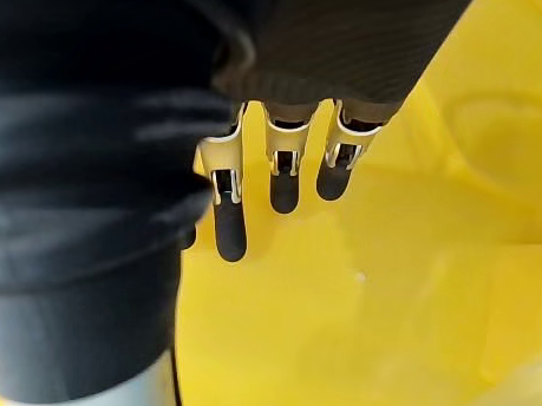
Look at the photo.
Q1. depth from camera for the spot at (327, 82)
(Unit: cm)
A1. Around 7.8 cm

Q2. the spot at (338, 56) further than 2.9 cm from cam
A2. Yes

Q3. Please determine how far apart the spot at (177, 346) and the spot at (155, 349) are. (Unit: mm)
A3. Around 116 mm

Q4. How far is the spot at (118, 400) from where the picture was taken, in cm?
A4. Around 6.1 cm

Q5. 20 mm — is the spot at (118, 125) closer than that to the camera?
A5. No

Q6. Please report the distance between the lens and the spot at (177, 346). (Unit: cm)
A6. Around 17.0 cm

